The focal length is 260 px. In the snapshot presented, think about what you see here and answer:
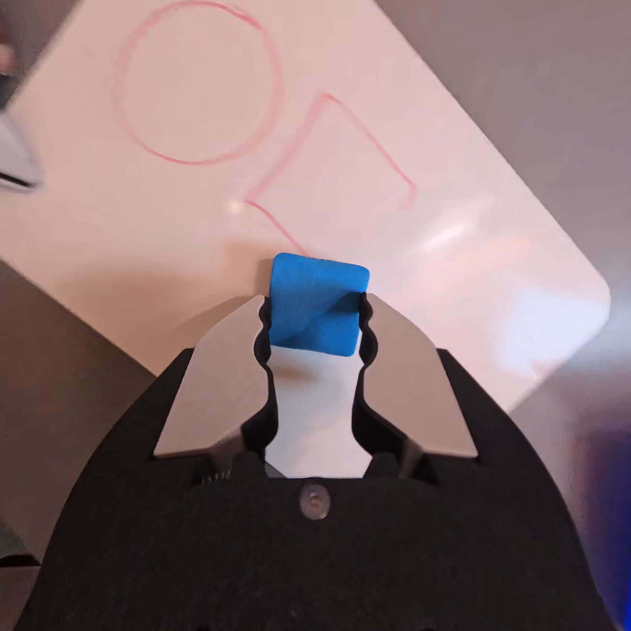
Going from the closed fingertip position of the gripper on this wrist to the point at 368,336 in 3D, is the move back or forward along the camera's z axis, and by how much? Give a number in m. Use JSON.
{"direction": "back", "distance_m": 0.045}

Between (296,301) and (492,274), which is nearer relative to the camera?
(296,301)

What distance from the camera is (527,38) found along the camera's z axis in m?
0.14

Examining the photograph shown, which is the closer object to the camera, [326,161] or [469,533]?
[469,533]

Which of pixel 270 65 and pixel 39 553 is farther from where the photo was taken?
pixel 39 553

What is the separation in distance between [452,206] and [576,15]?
0.11m

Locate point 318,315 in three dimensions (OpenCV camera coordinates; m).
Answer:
(0.002, 0.000, 0.135)

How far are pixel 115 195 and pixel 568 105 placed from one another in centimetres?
25.2

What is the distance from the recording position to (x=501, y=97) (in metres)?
0.14

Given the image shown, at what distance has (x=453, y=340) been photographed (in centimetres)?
16.7

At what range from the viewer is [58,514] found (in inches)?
6.93

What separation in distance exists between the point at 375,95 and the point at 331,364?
151mm

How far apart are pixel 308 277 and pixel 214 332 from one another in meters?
0.05

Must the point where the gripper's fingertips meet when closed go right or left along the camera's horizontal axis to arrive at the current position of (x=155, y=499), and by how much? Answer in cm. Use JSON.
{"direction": "left", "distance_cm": 3.2}

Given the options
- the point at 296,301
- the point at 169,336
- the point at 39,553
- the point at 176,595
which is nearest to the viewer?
the point at 176,595

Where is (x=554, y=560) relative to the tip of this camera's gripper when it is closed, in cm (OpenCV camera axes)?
(4.1, 5.0, -9.9)

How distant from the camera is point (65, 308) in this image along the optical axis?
152mm

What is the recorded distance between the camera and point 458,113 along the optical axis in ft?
0.47

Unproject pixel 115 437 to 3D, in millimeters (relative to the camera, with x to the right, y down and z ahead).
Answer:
(-49, 30, 64)

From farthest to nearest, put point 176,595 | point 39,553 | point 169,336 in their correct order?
point 39,553 → point 169,336 → point 176,595

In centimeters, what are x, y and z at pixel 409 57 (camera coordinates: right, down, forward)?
(4.9, -13.5, 13.8)

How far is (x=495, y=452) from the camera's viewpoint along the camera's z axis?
61 mm

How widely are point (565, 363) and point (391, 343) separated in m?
0.16

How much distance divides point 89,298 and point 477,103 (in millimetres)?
242

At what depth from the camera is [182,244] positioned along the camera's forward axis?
14.9 cm

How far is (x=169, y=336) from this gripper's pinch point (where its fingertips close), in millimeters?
90

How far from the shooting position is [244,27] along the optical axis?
13.2cm
